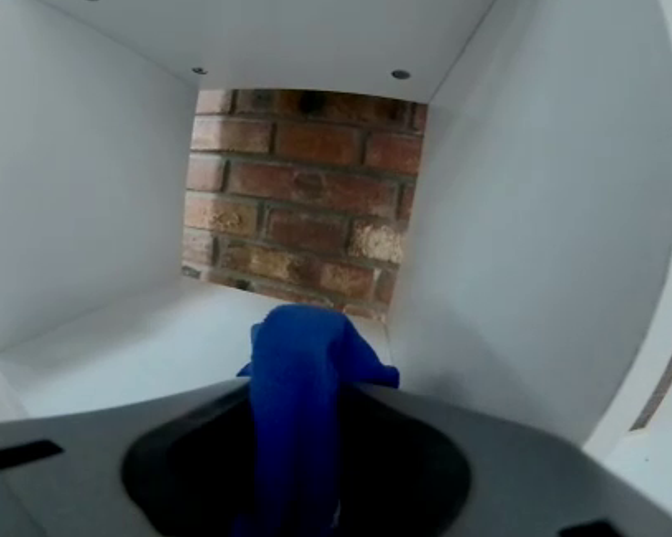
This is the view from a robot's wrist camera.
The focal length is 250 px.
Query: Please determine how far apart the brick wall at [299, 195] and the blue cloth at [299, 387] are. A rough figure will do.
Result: ~28 centimetres
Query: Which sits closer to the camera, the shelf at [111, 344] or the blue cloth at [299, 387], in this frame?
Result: The blue cloth
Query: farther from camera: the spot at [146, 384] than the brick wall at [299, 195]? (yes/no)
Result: No
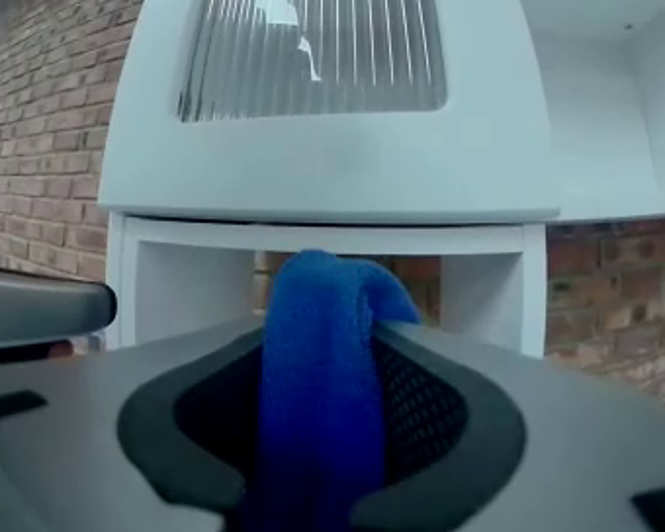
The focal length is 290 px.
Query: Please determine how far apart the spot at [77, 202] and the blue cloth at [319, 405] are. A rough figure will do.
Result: ~77 centimetres
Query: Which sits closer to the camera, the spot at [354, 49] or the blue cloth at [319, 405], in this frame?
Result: The blue cloth at [319, 405]
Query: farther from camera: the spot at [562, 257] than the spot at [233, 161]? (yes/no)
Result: Yes
